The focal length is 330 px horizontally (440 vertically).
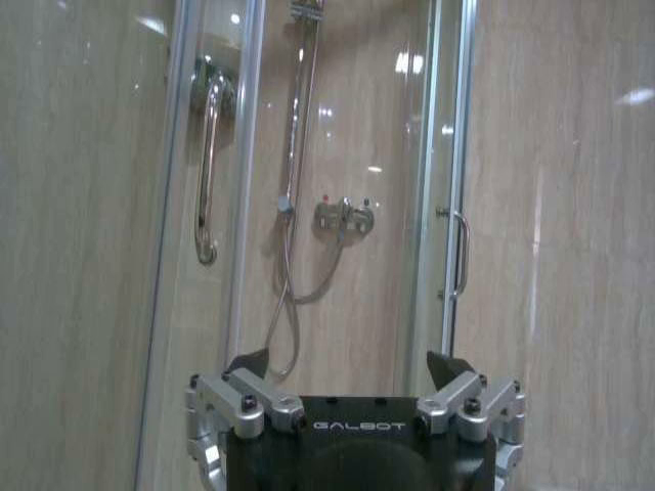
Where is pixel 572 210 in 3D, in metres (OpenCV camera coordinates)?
(0.831, -0.098, 1.162)

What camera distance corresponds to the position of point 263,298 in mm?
1116

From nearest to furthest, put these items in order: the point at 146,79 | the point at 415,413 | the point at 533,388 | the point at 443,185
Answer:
the point at 415,413 < the point at 443,185 < the point at 146,79 < the point at 533,388

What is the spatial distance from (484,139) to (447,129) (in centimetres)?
50.0

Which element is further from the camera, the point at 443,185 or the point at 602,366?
the point at 602,366

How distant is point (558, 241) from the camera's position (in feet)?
3.777

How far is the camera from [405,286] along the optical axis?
3.671 ft

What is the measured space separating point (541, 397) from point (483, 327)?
252 millimetres

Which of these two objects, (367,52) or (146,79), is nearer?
(146,79)

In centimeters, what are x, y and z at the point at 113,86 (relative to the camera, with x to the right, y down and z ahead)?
(-48.6, -26.5, 72.1)

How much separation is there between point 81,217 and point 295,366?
0.674 meters

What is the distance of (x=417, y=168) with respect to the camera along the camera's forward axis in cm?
115.5

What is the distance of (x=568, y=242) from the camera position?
1.151 m

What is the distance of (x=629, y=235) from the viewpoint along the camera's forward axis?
1153 millimetres

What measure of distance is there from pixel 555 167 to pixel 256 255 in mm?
1072

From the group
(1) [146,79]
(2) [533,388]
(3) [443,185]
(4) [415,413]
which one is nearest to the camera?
(4) [415,413]

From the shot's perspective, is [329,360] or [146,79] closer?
[146,79]

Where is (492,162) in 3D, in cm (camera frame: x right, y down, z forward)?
(55.7, -22.7, 117.4)

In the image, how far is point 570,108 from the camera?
118.9 cm

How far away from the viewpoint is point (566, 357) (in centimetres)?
111.2

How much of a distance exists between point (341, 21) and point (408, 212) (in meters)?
0.565

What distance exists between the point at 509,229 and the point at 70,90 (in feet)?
4.029

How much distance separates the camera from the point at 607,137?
1.180 meters
